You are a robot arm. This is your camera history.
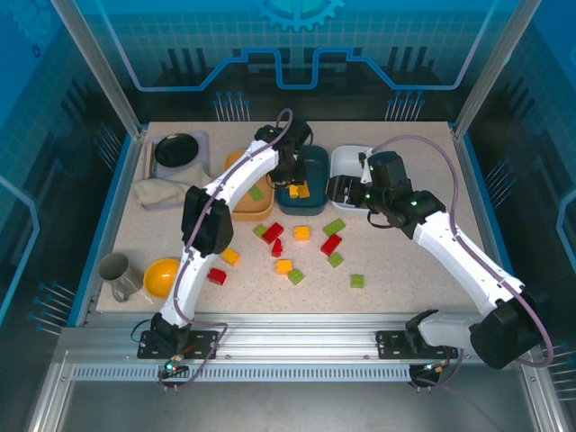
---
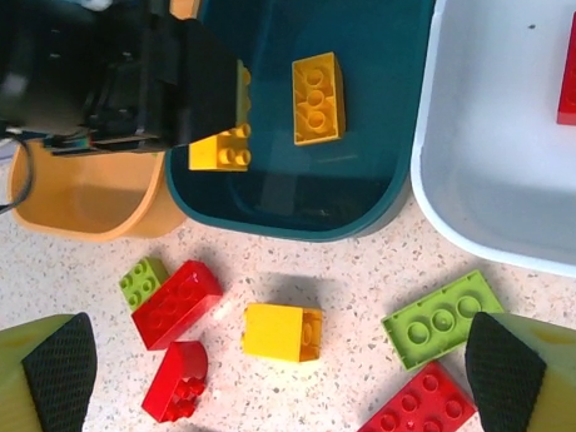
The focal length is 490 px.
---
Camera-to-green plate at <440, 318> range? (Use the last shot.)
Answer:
278 mm
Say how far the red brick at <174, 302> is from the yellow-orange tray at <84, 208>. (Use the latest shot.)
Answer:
147 mm
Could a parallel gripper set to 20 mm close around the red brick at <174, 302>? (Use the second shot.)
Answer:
no
